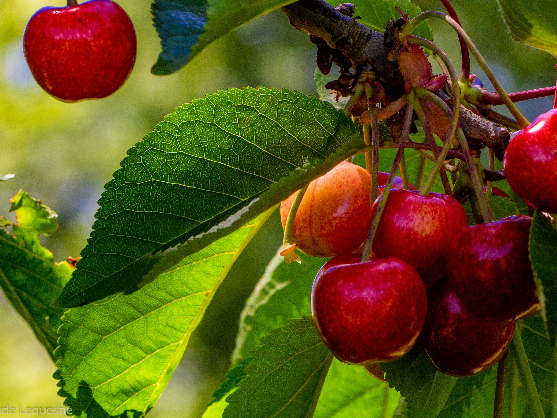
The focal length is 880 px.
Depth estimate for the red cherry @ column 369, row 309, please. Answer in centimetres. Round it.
16 cm
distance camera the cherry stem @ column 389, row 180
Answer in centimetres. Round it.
18 cm
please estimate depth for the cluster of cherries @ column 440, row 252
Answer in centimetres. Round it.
18 cm
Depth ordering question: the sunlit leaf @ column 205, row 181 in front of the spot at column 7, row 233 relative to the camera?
yes
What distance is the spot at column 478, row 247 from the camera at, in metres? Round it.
0.17 m
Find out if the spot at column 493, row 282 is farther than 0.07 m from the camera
yes
